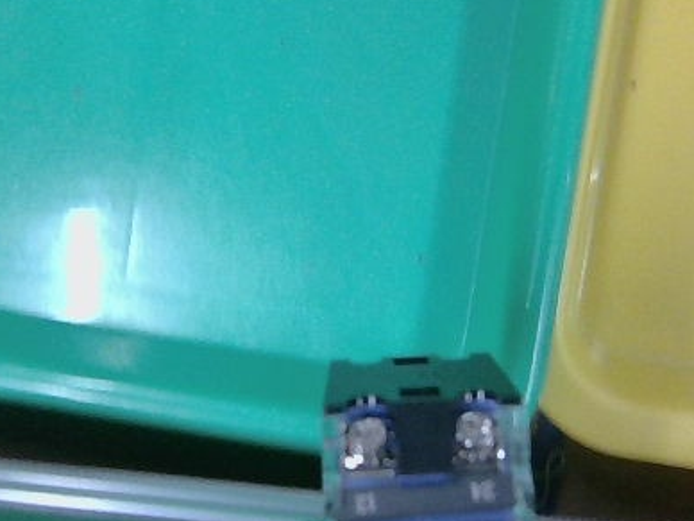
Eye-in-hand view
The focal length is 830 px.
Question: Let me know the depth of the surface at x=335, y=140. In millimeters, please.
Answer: 250 millimeters.

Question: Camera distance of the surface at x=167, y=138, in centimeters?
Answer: 25.4 centimeters.

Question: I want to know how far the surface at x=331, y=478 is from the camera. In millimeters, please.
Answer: 127 millimeters.

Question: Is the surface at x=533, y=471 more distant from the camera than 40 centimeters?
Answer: No.

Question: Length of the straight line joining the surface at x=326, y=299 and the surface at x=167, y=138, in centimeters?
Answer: 6.9 centimeters.

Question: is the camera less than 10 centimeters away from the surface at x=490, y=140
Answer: No.

